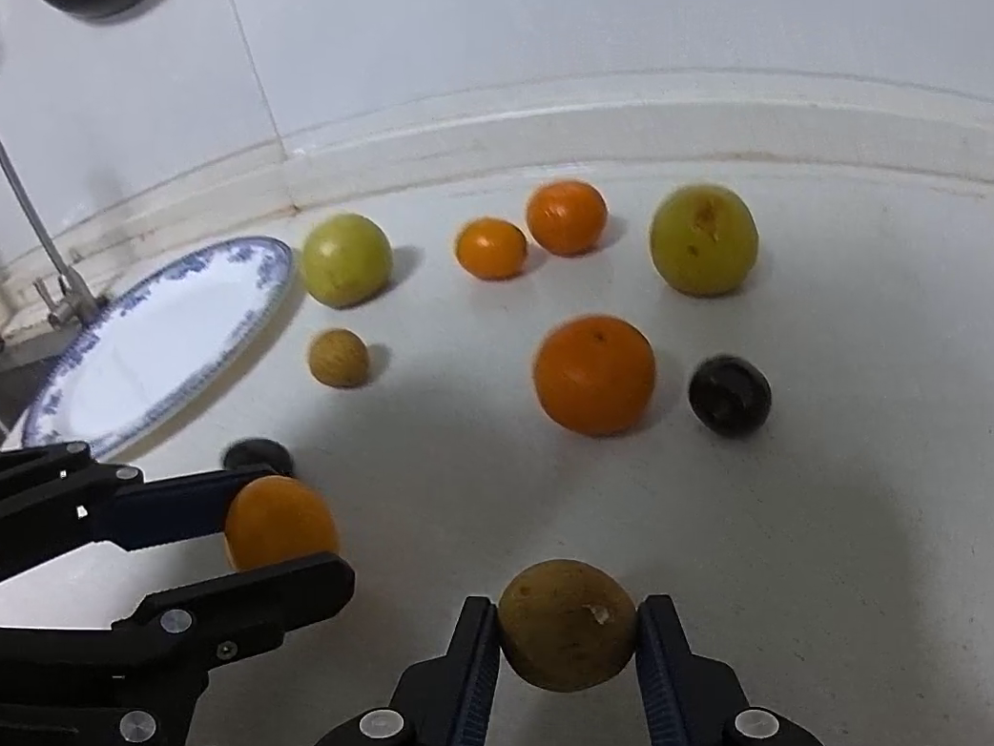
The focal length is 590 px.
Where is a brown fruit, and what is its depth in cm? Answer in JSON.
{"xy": [569, 639], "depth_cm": 10.5}
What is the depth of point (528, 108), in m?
0.347
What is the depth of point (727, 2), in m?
0.277
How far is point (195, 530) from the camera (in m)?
0.141
